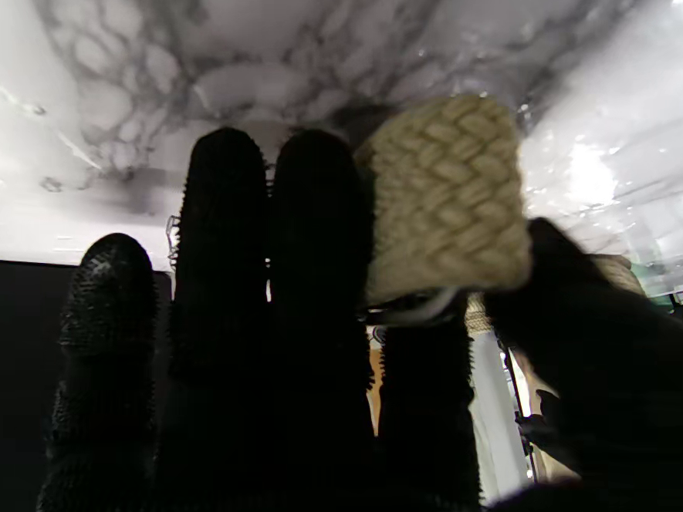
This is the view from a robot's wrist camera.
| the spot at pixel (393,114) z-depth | 9.5 centimeters. |
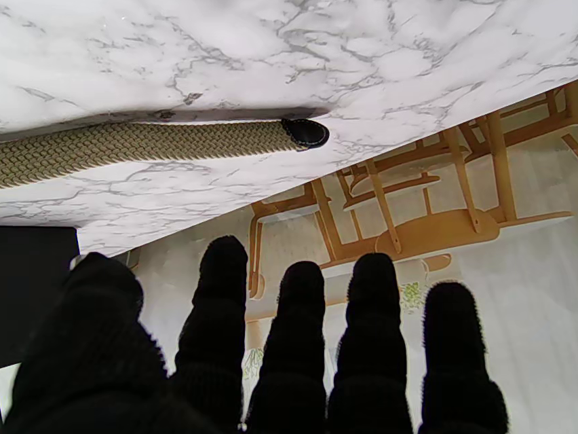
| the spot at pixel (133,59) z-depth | 18.3 centimeters. |
